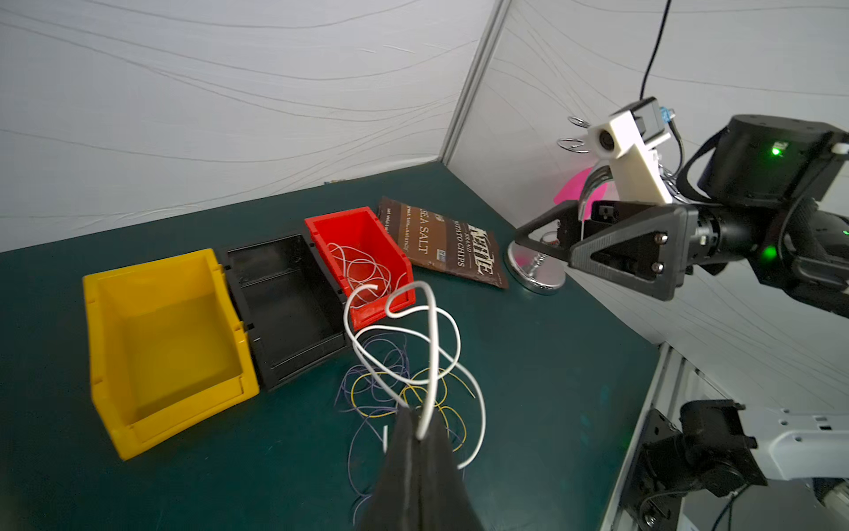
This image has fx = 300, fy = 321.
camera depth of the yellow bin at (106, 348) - 29 cm.
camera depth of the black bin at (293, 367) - 36 cm.
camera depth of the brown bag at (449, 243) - 63 cm.
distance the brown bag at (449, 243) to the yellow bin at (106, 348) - 51 cm.
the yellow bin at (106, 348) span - 18 cm.
